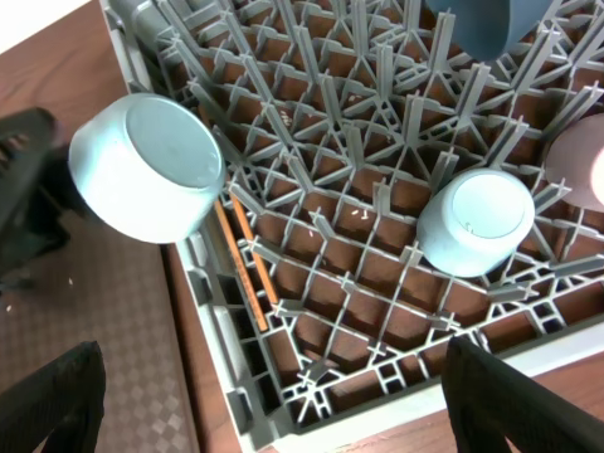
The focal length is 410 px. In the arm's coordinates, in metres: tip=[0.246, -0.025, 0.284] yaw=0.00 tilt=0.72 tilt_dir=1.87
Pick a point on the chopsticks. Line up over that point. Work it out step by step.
Chopsticks: pixel (259, 266)
Where the gripper would land: (356, 341)
Error right in the image ~ -0.086 m
Error up in the image ~ 0.068 m
Image right, in the arm's axes = (cos(yaw), sin(yaw)) = (cos(0.00), sin(0.00)) = (1.000, 0.000)
Image up, in the arm's axes = (-sin(yaw), cos(yaw)) = (0.000, 1.000)
Move = error right * image right + error up * image up = -0.086 * (1.000, 0.000) + 0.068 * (0.000, 1.000) = (-0.086, 0.068) m
Goal = tip + move = (0.246, -0.025) + (-0.086, 0.068) = (0.160, 0.043) m
Length of the move = sqrt((-0.086)**2 + 0.068**2) = 0.110 m
Lined up before the move (within 0.02 m)? 0.110 >= 0.02, so no
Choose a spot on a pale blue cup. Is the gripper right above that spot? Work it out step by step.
Pale blue cup: pixel (480, 220)
Where the gripper would land: (356, 341)
Error right in the image ~ 0.089 m
Error up in the image ~ 0.079 m
Image right, in the arm's axes = (cos(yaw), sin(yaw)) = (cos(0.00), sin(0.00)) = (1.000, 0.000)
Image up, in the arm's axes = (-sin(yaw), cos(yaw)) = (0.000, 1.000)
Move = error right * image right + error up * image up = 0.089 * (1.000, 0.000) + 0.079 * (0.000, 1.000) = (0.089, 0.079) m
Goal = tip + move = (0.246, -0.025) + (0.089, 0.079) = (0.335, 0.054) m
Length of the move = sqrt(0.089**2 + 0.079**2) = 0.119 m
Lined up (within 0.02 m)? 0.119 >= 0.02, so no
